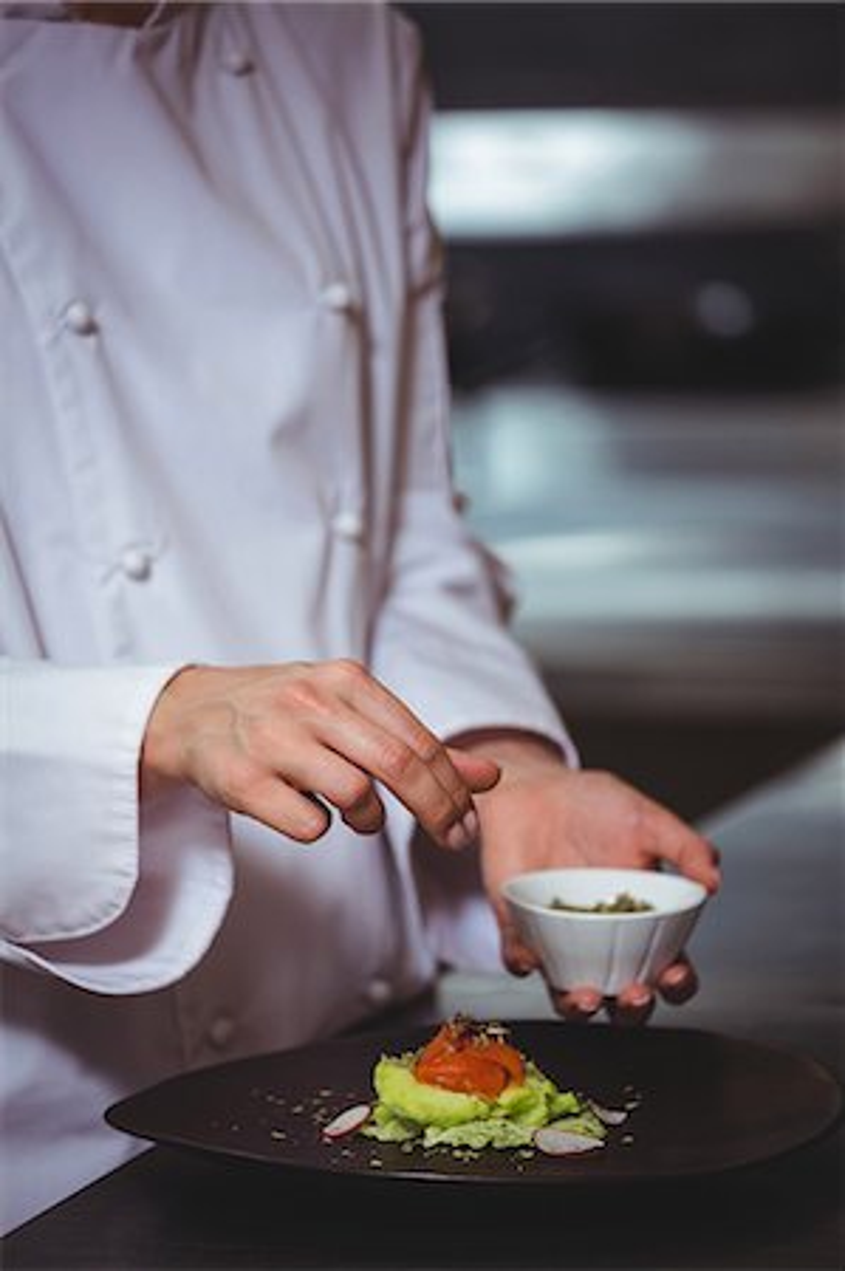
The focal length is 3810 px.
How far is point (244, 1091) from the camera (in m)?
1.556
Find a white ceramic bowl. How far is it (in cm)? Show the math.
Position in the image: (603, 933)
Edges: (515, 922), (693, 925)
Apparent size = sqrt((693 - 515)^2 + (925 - 922)^2) = 178 px
True size: about 7.8 cm
Depth = focal length * true size / apparent size = 3810 * 7.8 / 178 = 167.0 cm
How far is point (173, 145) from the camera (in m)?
1.803
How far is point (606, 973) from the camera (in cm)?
167.2
